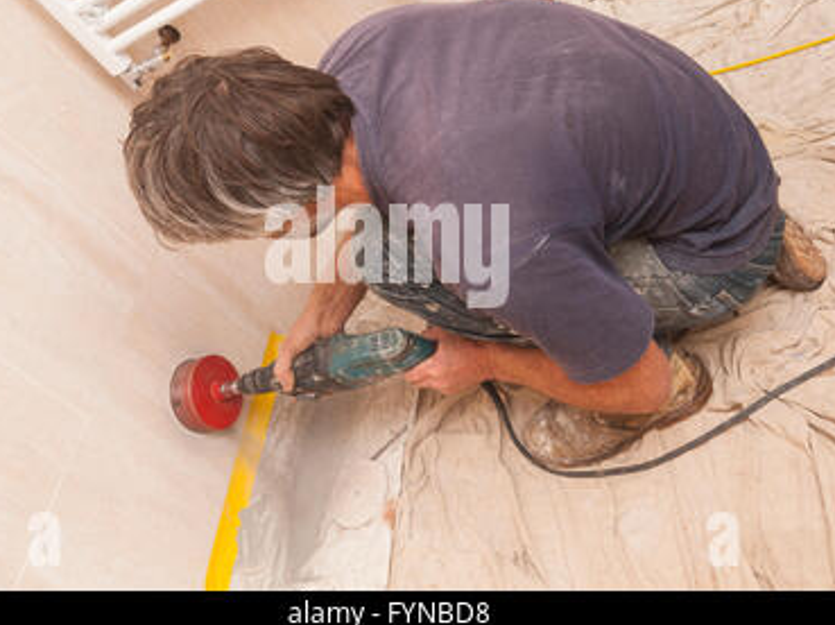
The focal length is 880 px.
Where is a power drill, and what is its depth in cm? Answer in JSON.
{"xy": [311, 370], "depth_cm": 141.5}
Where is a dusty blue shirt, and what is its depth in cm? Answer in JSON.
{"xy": [560, 157], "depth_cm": 96.8}
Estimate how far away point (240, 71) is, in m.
1.059
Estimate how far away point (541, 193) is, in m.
0.953
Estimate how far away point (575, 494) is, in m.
1.329
